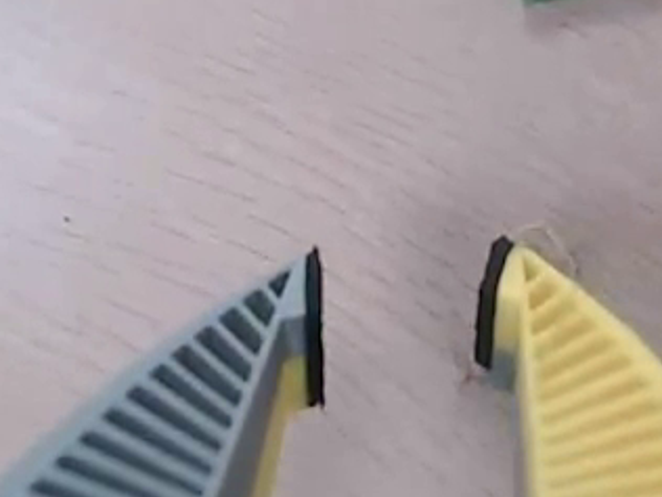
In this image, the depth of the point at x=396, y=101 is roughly fourteen centimetres.
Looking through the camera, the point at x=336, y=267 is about fifteen centimetres away.
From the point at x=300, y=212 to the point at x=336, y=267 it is one centimetre.
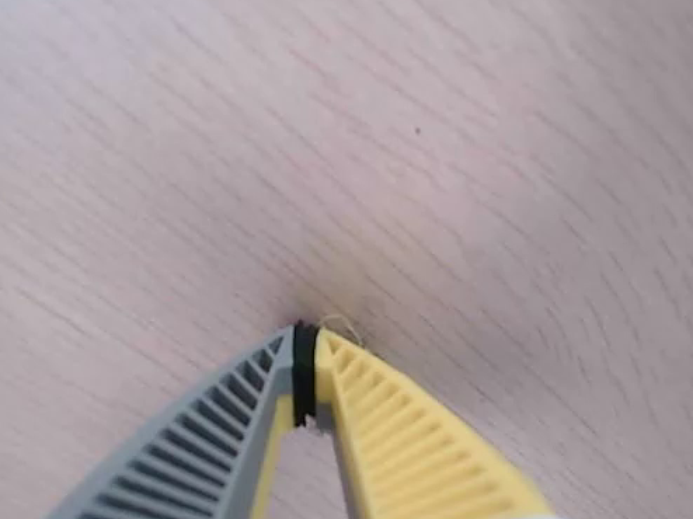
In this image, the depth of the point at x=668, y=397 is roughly thirteen centimetres.
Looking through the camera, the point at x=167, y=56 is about nine centimetres away.
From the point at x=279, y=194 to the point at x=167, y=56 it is three centimetres.
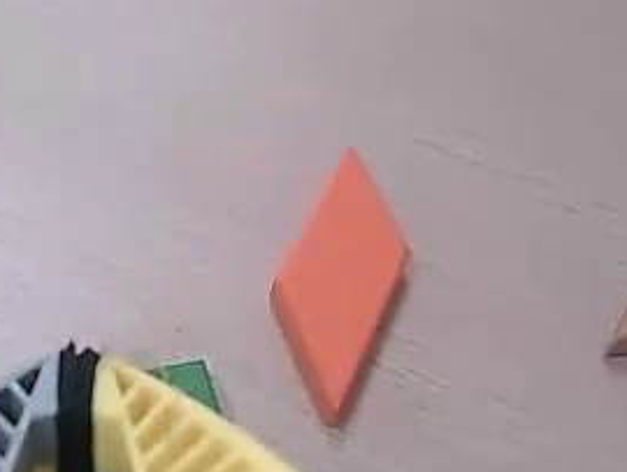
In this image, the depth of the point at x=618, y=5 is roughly thirty-four centimetres.
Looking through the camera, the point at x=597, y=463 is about twenty-five centimetres away.
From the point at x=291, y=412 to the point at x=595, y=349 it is eight centimetres.
